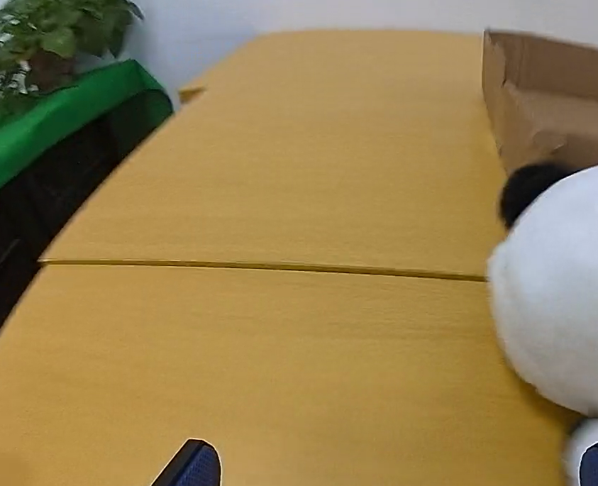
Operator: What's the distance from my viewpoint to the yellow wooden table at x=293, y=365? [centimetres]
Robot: 22.9 centimetres.
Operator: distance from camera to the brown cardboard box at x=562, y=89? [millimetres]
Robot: 428 millimetres.
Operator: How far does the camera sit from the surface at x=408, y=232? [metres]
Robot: 0.306 metres.
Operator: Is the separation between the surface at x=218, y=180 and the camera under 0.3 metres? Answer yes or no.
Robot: No.
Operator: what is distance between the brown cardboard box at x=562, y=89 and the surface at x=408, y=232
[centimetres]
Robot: 31.3 centimetres.
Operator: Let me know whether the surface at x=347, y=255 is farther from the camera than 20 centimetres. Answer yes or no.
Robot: Yes.
